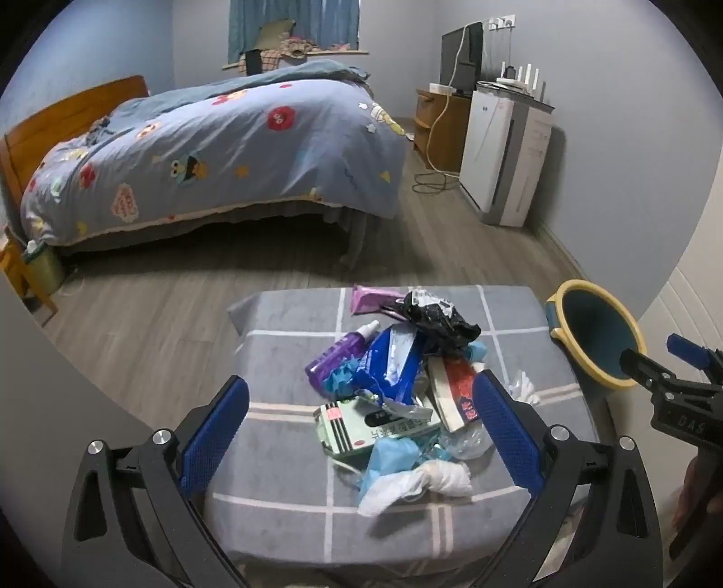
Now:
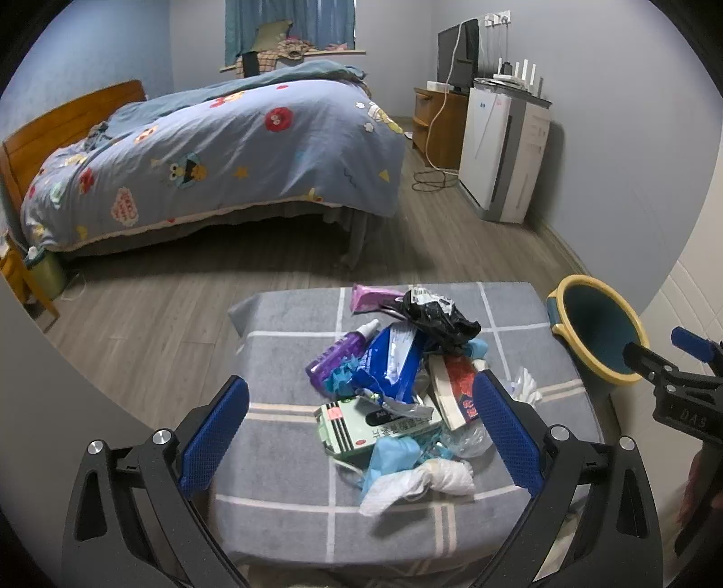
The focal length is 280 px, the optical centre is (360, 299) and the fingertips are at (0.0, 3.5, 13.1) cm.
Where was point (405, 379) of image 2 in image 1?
[404, 380]
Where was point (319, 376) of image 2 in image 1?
[319, 376]
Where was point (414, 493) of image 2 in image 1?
[412, 494]
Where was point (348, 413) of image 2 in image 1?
[347, 414]
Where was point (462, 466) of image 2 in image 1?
[460, 467]
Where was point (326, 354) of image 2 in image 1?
[326, 354]
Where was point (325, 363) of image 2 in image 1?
[325, 363]
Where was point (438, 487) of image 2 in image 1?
[436, 488]
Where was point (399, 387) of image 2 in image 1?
[399, 388]
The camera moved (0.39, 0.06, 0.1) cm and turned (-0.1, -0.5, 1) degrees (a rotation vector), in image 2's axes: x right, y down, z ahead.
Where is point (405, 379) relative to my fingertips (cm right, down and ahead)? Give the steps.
Same point in image 1: (404, 380)
Lens distortion: small
With the camera's turn undone = (404, 380) rotated by (0.1, 0.5, -1) degrees = (408, 379)
Disparity in x = 408 − 405 = 3 px, too small to triangulate
Depth ≈ 27.8 cm
Right of the camera ≈ 4.6 cm
Down from the camera ≈ 8.3 cm
From the fingertips = (right, down, depth) − fingertips = (4.6, 8.3, 27.8) − (0.0, 3.5, 13.1) = (4.6, 4.8, 14.7) cm
Would closing now pinch that exact spot? no
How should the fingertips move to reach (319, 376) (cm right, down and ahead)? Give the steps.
Same point in image 1: (319, 376)
Lens distortion: small
With the camera's turn undone = (319, 376) rotated by (0.1, 0.5, -1) degrees = (323, 376)
Disparity in x = 323 − 319 = 4 px, too small to triangulate
Depth ≈ 32.9 cm
Right of the camera ≈ -5.0 cm
Down from the camera ≈ 9.3 cm
From the fingertips = (right, down, depth) − fingertips = (-5.0, 9.3, 32.9) − (0.0, 3.5, 13.1) = (-5.0, 5.8, 19.8) cm
Would closing now pinch that exact spot? no
